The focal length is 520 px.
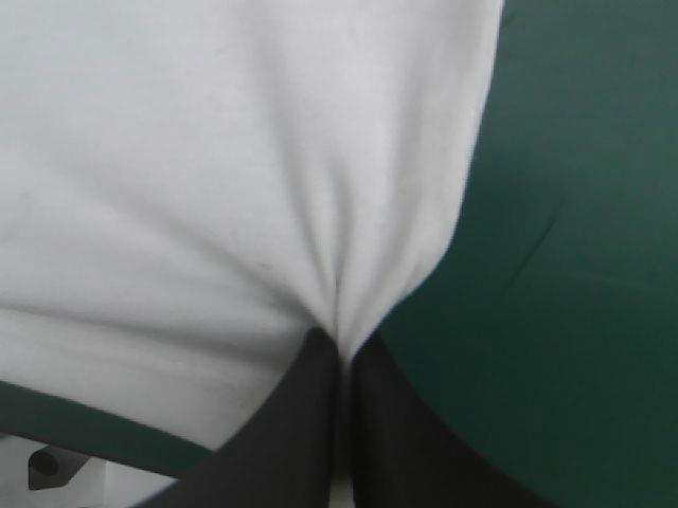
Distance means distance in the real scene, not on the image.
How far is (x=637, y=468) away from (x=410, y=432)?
16.0cm

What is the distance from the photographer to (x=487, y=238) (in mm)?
173

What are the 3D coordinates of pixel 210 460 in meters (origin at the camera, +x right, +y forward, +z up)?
(-0.017, 0.069, -0.030)

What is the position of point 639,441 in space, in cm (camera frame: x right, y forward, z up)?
(10.7, 18.8, -7.6)

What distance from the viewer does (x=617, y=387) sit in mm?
183

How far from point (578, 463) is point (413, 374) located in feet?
0.227

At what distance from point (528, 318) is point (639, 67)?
0.279 feet

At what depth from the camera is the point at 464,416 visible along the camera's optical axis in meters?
0.194

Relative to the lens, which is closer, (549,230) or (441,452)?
(441,452)

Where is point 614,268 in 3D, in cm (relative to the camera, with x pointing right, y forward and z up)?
(9.0, 17.2, -1.3)

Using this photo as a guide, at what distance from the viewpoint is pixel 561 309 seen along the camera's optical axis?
0.178 m

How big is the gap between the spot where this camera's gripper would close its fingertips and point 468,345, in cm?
7.8

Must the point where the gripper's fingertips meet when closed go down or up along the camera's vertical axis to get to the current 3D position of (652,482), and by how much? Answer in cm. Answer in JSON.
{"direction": "down", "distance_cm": 6.0}

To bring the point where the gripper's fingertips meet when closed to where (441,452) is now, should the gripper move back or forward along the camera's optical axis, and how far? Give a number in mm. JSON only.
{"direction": "back", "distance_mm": 50}

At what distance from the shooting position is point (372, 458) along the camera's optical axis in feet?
0.231

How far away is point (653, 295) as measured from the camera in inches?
6.80

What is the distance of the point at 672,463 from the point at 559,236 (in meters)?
0.097

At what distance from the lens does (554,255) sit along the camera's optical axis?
6.79 inches

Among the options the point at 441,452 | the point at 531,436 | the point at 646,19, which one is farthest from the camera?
the point at 531,436

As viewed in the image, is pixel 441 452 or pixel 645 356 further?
pixel 645 356

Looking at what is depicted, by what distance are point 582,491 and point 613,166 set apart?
0.122m

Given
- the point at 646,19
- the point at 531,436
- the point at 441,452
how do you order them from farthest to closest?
the point at 531,436
the point at 646,19
the point at 441,452

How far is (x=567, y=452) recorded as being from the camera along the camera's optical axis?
0.193 meters

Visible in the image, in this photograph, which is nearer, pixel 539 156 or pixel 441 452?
pixel 441 452

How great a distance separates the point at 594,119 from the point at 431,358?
96mm

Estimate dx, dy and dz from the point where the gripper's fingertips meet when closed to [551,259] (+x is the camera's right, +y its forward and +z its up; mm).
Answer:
(69, 51, 22)

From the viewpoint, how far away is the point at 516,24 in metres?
0.154
